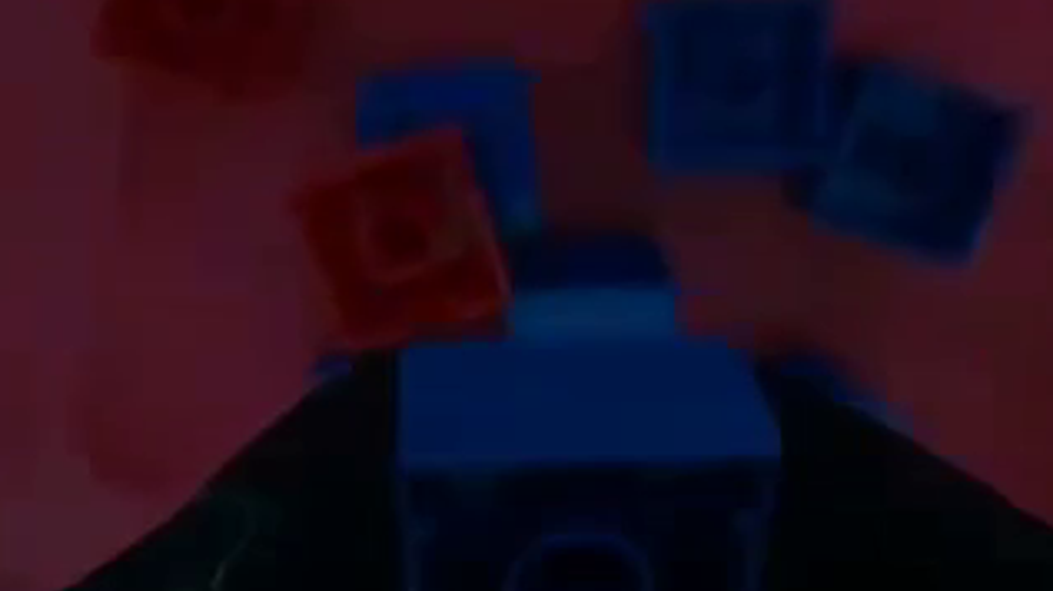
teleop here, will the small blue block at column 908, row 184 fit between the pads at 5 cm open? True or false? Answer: true
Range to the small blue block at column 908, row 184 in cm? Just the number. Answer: 20.1
